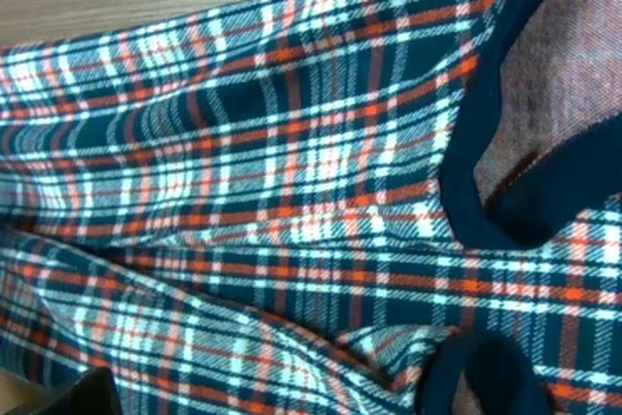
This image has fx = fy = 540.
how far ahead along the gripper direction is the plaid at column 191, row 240 152 millimetres from the fingertips.
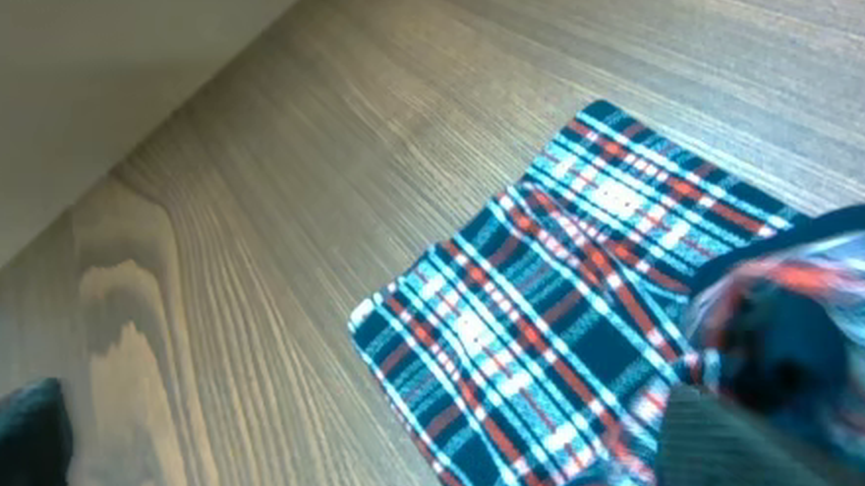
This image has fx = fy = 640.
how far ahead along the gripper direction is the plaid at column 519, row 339 153 millimetres from the fingertips.
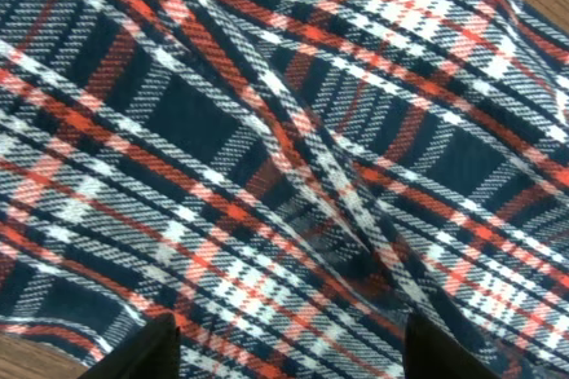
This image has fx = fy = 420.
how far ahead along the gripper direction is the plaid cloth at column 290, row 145 46 millimetres from the fingertips.
